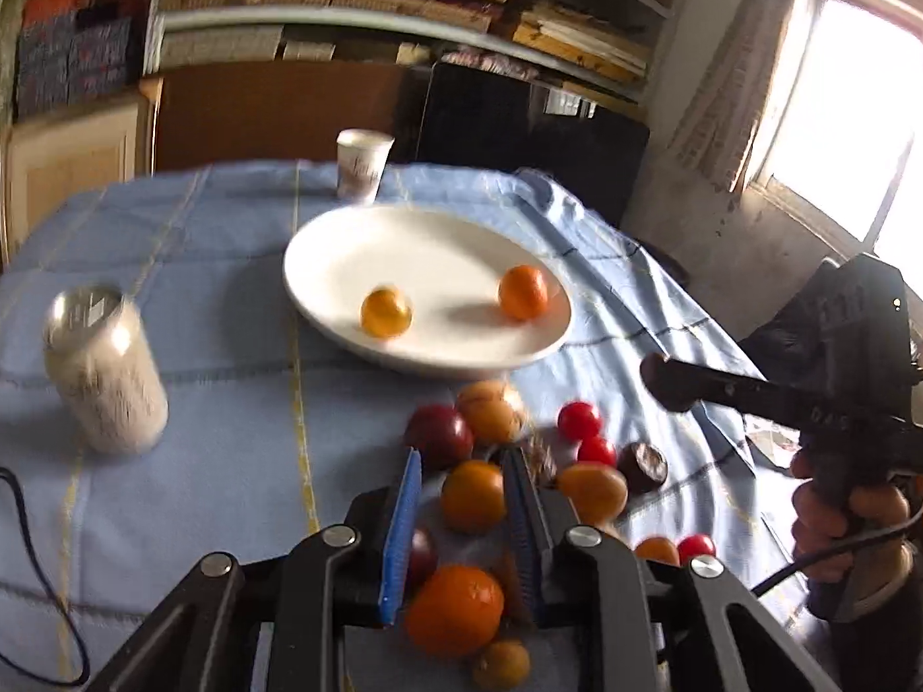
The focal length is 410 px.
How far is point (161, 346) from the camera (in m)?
0.244
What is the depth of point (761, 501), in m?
0.271
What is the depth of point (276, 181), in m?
0.494
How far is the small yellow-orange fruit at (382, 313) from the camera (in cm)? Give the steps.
True size ≈ 3.9 cm
Endpoints: (365, 296), (403, 333)
Apparent size = √((403 - 365)² + (333 - 296)²) = 53 px
Depth = focal length · true size / apparent size = 410 · 3.9 / 53 = 30.2 cm
